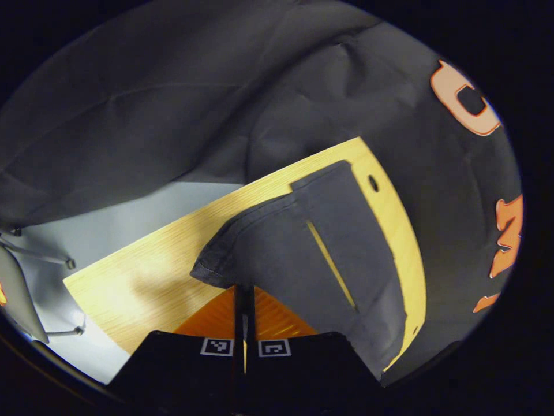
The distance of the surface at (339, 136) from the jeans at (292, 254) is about 24.7 in.
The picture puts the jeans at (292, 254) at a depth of 9.7 in.
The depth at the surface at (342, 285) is 10.7 in.
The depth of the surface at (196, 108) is 19.1 in.
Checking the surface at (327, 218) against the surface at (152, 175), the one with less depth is the surface at (327, 218).
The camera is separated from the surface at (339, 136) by 26.4 in.
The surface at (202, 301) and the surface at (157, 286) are 2.2 in apart.
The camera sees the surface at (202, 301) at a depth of 6.7 in.
